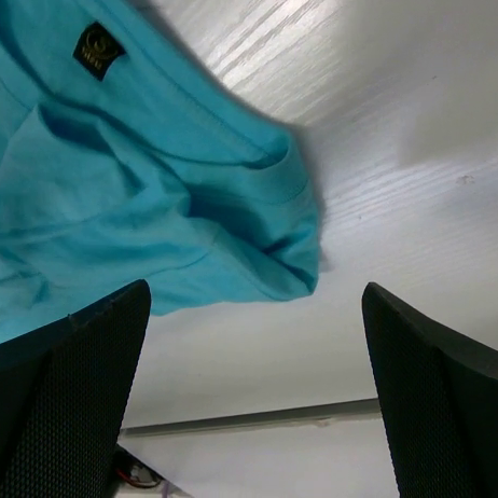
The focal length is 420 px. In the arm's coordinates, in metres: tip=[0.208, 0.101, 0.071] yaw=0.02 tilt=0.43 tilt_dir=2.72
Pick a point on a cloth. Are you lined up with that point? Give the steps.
Cloth: at (69, 185)
Where the gripper would land: (305, 207)
Error right in the picture ≈ -0.128 m
Error up in the picture ≈ -0.012 m (as if seen from straight overhead; perspective puts the point's pixel above the landing spot)
Picture right, in the arm's axes = (cos(yaw), sin(yaw)) = (cos(0.02), sin(0.02)) = (1.000, 0.020)
Picture up, in the arm's axes = (-sin(yaw), cos(yaw)) = (-0.020, 1.000)
Move = error right × picture right + error up × picture up = -0.128 × (1.000, 0.020) + (-0.012) × (-0.020, 1.000) = (-0.128, -0.015) m
Goal = tip + move = (0.208, 0.101) + (-0.128, -0.015) = (0.080, 0.086) m
Length of the move = √((-0.128)² + (-0.015)²) = 0.129 m
Lined up (within 0.02 m)? 0.129 ≥ 0.02, so no
